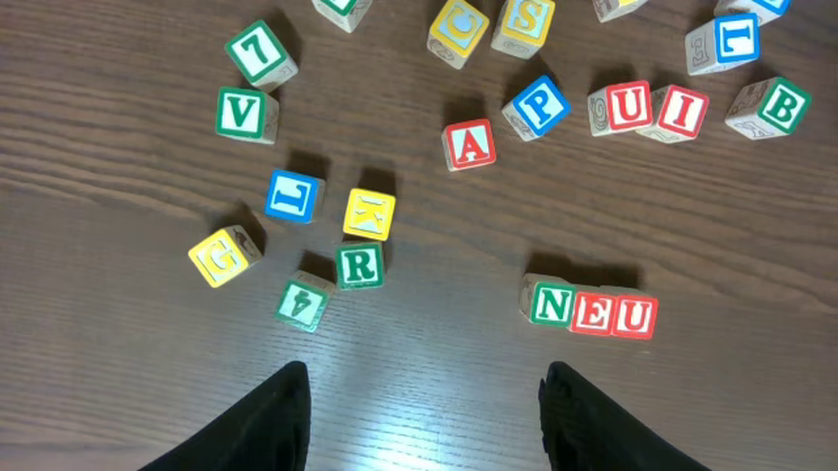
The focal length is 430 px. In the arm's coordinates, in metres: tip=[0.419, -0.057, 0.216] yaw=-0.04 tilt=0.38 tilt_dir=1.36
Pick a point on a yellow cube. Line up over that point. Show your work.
Yellow cube: pixel (371, 207)
Spot straight below the gripper: (399, 257)
Offset right in the image ≈ -0.020 m
Offset up in the image ≈ 0.037 m
Image right, in the arm's axes = (cos(yaw), sin(yaw)) = (cos(-0.04), sin(-0.04)) = (0.999, -0.040)
Image up, in the arm's axes = (-sin(yaw), cos(yaw)) = (0.040, 0.999)
Move = offset right × image right + offset up × image up = -0.020 × (0.999, -0.040) + 0.037 × (0.040, 0.999) = (-0.019, 0.038) m
Target = tip + move = (0.419, -0.057) + (-0.019, 0.038) = (0.400, -0.019) m
Length of the move = √((-0.019)² + 0.038²) = 0.042 m
Lined up already (within 0.02 m)? 0.042 ≥ 0.02, so no
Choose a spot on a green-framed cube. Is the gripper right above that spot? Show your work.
Green-framed cube: pixel (359, 257)
Spot straight below the gripper: (399, 257)
Offset right in the image ≈ -0.027 m
Offset up in the image ≈ 0.004 m
Image right, in the arm's axes = (cos(yaw), sin(yaw)) = (cos(-0.04), sin(-0.04)) = (0.999, -0.040)
Image up, in the arm's axes = (-sin(yaw), cos(yaw)) = (0.040, 0.999)
Move = offset right × image right + offset up × image up = -0.027 × (0.999, -0.040) + 0.004 × (0.040, 0.999) = (-0.027, 0.005) m
Target = tip + move = (0.419, -0.057) + (-0.027, 0.005) = (0.392, -0.052) m
Length of the move = √((-0.027)² + 0.005²) = 0.027 m
Lined up (within 0.02 m)? 0.027 ≥ 0.02, so no
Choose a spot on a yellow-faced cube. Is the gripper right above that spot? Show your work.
Yellow-faced cube: pixel (521, 30)
Spot straight below the gripper: (399, 257)
Offset right in the image ≈ 0.077 m
Offset up in the image ≈ 0.153 m
Image right, in the arm's axes = (cos(yaw), sin(yaw)) = (cos(-0.04), sin(-0.04)) = (0.999, -0.040)
Image up, in the arm's axes = (-sin(yaw), cos(yaw)) = (0.040, 0.999)
Move = offset right × image right + offset up × image up = 0.077 × (0.999, -0.040) + 0.153 × (0.040, 0.999) = (0.083, 0.150) m
Target = tip + move = (0.419, -0.057) + (0.083, 0.150) = (0.502, 0.093) m
Length of the move = √(0.083² + 0.150²) = 0.171 m
Lined up (within 0.02 m)? 0.171 ≥ 0.02, so no
